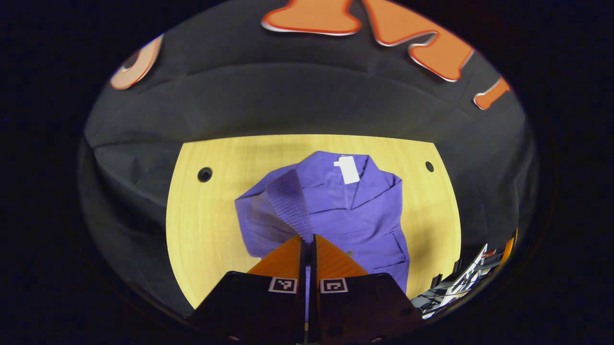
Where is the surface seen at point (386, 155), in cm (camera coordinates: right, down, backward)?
(29.8, -9.3, -51.3)

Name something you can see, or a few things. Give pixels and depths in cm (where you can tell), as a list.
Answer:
- purple jacket (355, 216): 39.8 cm
- ribbed sleeve cuff (288, 199)

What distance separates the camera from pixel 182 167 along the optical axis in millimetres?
420

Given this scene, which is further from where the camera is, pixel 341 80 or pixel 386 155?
pixel 386 155

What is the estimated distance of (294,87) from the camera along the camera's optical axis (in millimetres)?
260

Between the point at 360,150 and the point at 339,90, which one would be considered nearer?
the point at 339,90

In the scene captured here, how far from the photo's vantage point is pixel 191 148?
1.480ft

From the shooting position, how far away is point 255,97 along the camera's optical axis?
11.04 inches

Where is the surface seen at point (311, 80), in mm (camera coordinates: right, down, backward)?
(9, -211, -242)

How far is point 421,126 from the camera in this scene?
1.323 feet

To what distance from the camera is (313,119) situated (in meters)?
0.401

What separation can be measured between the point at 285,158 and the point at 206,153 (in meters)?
0.287

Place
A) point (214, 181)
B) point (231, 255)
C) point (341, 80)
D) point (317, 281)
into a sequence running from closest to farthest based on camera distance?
point (317, 281) < point (341, 80) < point (231, 255) < point (214, 181)

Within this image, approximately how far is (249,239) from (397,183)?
49.0 centimetres

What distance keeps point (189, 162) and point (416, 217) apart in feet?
2.733

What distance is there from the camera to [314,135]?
0.511 metres

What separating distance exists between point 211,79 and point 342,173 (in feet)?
1.454

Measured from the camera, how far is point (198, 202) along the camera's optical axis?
381mm
